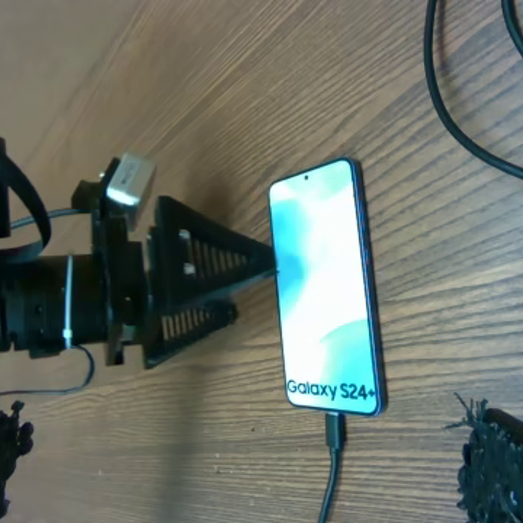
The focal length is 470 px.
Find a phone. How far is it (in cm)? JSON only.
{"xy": [329, 311], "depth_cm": 30.2}
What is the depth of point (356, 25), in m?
0.30
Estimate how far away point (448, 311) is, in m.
0.26
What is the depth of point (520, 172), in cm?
22.5
